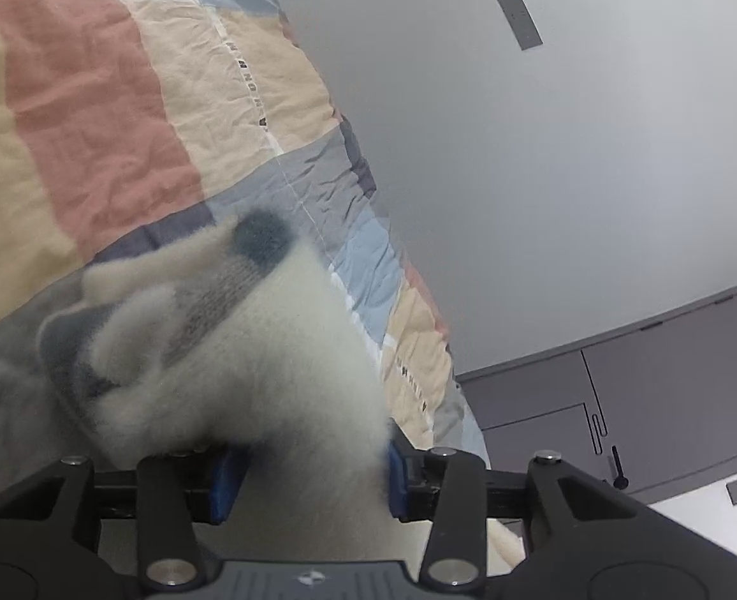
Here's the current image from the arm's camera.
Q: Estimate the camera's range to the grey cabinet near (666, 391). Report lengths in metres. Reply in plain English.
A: The grey cabinet near (666, 391) sits 1.54 m from the camera.
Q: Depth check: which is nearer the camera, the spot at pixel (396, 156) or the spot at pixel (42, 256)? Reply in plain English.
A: Between the spot at pixel (396, 156) and the spot at pixel (42, 256), the one closer to the camera is the spot at pixel (42, 256).
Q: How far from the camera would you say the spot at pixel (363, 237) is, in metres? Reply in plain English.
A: From where the picture was taken, the spot at pixel (363, 237) is about 0.79 m away.
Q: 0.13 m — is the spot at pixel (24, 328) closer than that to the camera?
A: No.
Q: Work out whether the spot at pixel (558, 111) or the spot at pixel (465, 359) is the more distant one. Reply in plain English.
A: Ranking the spot at pixel (558, 111) and the spot at pixel (465, 359) by depth, the farther comes out as the spot at pixel (465, 359).
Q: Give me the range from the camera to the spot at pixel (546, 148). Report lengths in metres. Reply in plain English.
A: The camera's distance to the spot at pixel (546, 148) comes out to 1.66 m.
